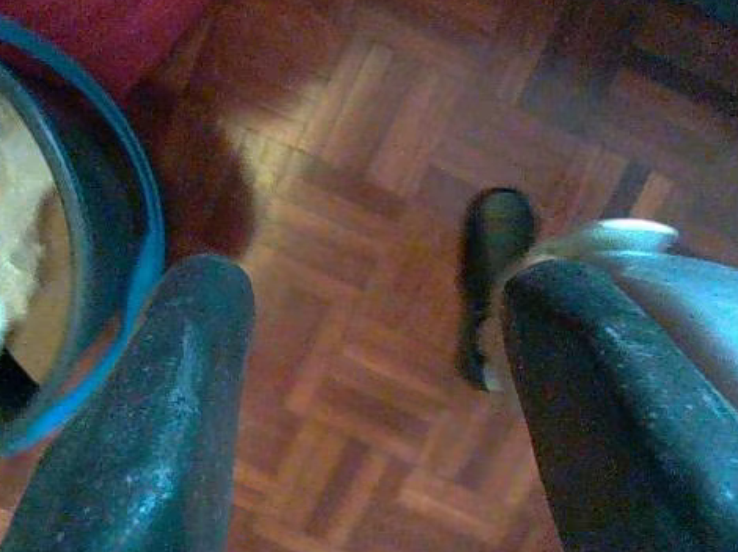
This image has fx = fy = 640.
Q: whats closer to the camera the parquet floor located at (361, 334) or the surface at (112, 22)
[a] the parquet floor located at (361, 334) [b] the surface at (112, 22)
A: [b] the surface at (112, 22)
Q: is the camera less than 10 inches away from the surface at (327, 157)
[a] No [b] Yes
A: [a] No
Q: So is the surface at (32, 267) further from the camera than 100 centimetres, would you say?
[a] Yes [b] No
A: [b] No
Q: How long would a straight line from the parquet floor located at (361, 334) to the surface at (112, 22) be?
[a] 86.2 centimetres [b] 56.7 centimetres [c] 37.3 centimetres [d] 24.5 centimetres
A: [c] 37.3 centimetres
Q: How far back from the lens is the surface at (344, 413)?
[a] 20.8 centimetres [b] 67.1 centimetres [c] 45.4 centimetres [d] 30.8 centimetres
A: [b] 67.1 centimetres
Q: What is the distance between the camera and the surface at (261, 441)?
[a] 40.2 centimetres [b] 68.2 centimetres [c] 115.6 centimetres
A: [b] 68.2 centimetres
